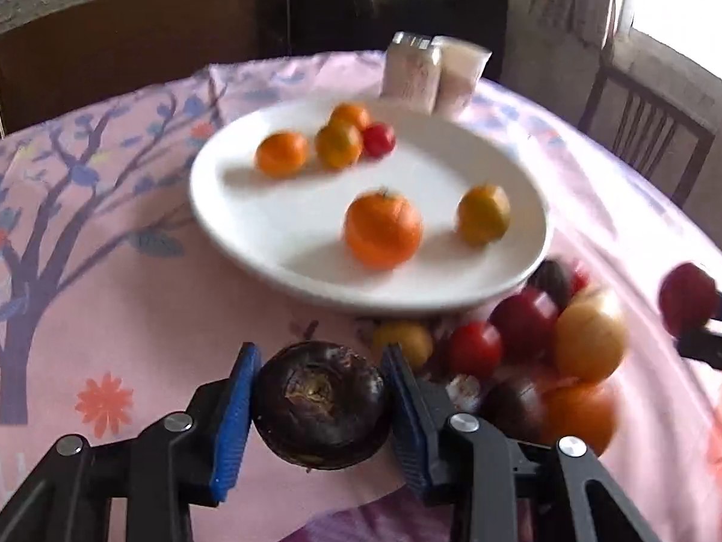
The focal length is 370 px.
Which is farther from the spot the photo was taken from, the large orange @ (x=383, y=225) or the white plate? white plate
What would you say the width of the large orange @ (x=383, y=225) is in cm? 4.4
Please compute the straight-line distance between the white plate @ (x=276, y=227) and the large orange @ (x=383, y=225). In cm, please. 7.6
